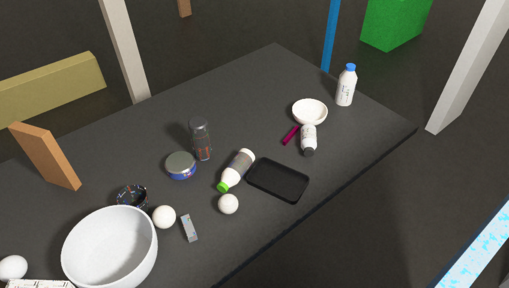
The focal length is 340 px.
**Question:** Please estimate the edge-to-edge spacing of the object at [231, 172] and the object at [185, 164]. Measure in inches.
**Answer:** ~3.3 inches

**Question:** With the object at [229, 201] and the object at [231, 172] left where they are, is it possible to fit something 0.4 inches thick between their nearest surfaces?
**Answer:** yes

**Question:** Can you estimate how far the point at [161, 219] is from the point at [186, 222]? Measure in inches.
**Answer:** ~2.4 inches

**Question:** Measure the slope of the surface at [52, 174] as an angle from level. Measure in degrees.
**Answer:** ~90°

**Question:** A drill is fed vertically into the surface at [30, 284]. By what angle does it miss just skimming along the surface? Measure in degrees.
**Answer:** ~90°

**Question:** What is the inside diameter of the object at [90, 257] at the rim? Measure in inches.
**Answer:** ~7.2 inches

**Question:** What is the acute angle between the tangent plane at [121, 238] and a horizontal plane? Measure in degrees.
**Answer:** ~0°

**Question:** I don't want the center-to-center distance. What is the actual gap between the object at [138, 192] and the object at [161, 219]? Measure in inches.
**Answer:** ~1.2 inches

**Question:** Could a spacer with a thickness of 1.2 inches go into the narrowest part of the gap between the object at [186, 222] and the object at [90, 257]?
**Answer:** yes

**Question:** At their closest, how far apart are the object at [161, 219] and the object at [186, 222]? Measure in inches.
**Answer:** ~0.4 inches

